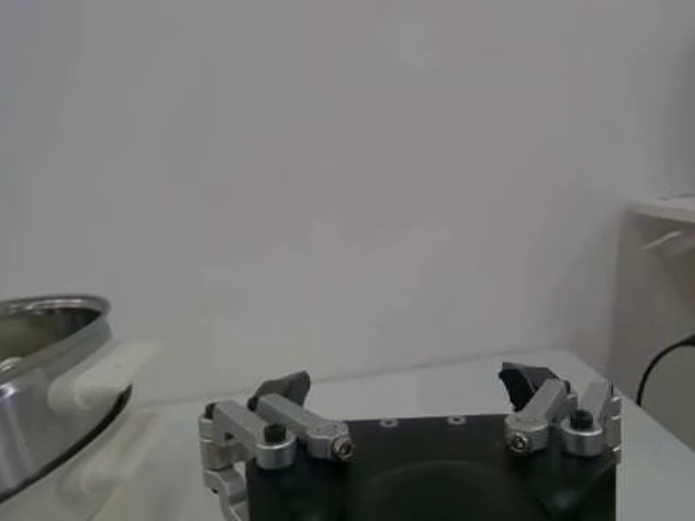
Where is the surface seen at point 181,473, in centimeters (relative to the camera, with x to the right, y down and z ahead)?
(-18.6, 24.0, 53.3)

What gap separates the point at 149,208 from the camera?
25.76 inches

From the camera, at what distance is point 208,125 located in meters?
0.634

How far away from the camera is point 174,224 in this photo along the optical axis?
2.168 ft

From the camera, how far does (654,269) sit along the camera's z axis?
2.258 feet

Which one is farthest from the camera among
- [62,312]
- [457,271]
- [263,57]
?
[457,271]

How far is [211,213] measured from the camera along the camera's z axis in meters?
0.660

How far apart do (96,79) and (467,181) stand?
506mm

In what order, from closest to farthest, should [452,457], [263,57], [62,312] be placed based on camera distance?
1. [452,457]
2. [62,312]
3. [263,57]

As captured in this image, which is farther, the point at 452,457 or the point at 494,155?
the point at 494,155

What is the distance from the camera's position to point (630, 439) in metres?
0.472

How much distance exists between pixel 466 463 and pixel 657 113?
0.706 meters

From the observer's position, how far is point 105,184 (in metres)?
0.645

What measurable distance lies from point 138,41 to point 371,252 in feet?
1.329

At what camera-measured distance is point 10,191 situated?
641 mm

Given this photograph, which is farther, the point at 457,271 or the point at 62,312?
the point at 457,271

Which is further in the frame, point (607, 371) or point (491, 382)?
point (607, 371)

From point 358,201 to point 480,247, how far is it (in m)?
0.193

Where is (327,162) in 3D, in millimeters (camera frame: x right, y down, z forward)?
(-26, -135, 649)

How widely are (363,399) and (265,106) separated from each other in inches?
16.36

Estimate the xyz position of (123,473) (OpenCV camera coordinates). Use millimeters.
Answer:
(-154, 147, 329)

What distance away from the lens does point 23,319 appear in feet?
1.549

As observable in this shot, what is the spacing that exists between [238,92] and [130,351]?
15.55 inches
